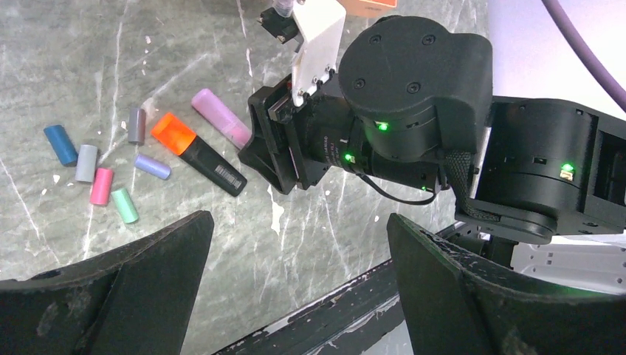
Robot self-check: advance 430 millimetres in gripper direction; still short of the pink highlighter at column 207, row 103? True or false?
false
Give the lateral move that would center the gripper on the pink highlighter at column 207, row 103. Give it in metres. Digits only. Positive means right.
-0.103
